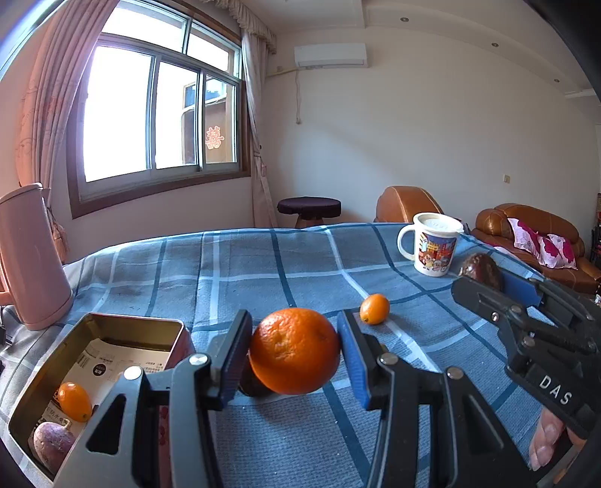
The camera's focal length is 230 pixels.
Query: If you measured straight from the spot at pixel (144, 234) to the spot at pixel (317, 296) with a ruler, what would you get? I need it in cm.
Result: 125.1
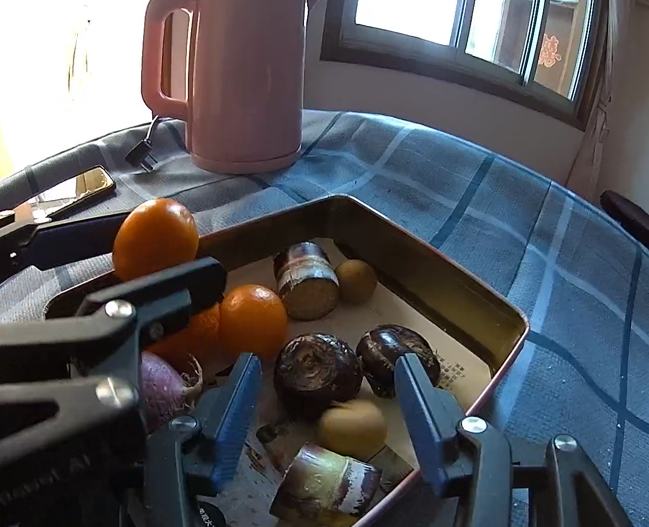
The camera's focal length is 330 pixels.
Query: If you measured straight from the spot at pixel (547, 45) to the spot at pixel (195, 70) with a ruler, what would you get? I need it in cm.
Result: 198.2
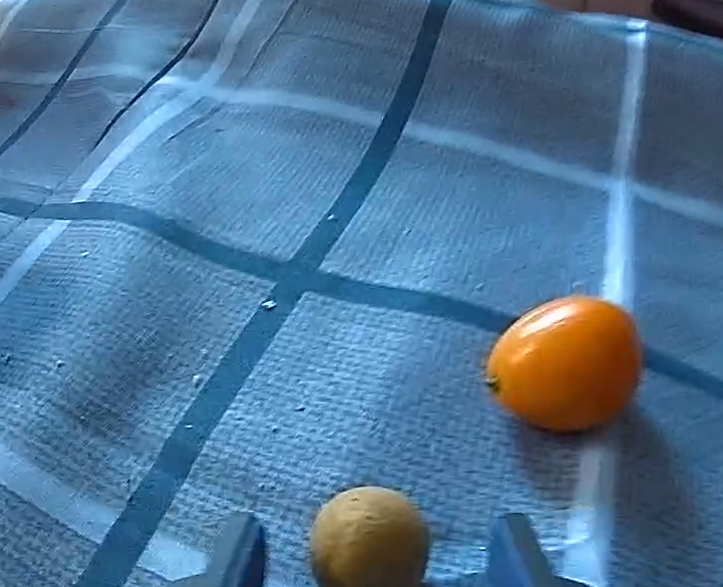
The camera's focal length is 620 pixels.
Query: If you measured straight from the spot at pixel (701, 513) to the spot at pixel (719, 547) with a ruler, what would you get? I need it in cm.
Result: 1.0
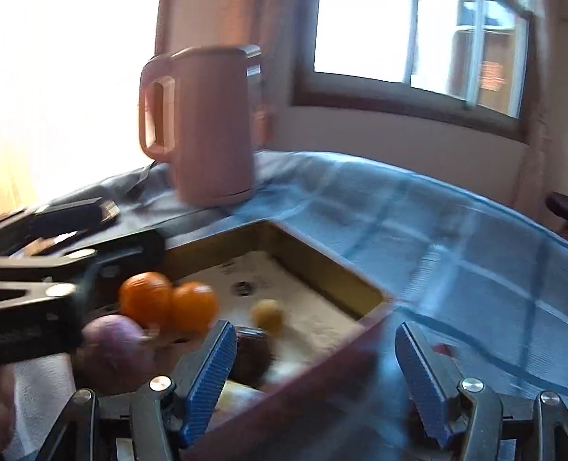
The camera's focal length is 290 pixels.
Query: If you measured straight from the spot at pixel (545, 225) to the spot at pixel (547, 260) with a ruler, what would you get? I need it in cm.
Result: 214.1
